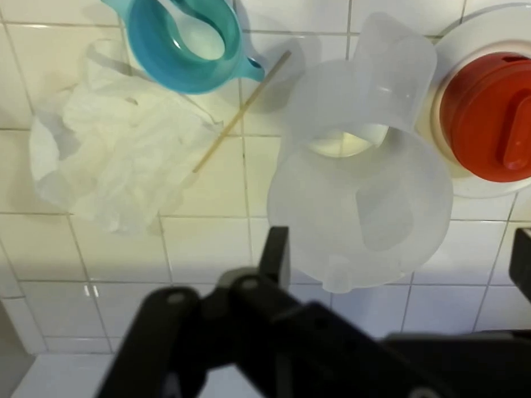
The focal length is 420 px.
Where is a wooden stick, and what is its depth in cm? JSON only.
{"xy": [284, 58], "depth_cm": 42.5}
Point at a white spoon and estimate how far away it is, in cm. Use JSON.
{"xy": [203, 42], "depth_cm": 39.2}
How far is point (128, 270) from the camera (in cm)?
56.5
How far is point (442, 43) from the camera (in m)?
0.406
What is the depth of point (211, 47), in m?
0.397
